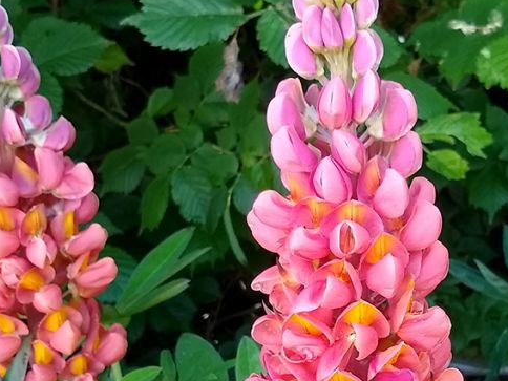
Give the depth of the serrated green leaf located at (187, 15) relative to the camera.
79.9 centimeters.
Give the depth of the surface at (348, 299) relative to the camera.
47.0 centimeters.
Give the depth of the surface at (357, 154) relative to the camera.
46.7 centimeters.
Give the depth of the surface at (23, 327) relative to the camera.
60.7 centimeters.
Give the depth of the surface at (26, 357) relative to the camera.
61.6 centimeters.
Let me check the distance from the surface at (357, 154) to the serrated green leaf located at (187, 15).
35.7 centimeters.
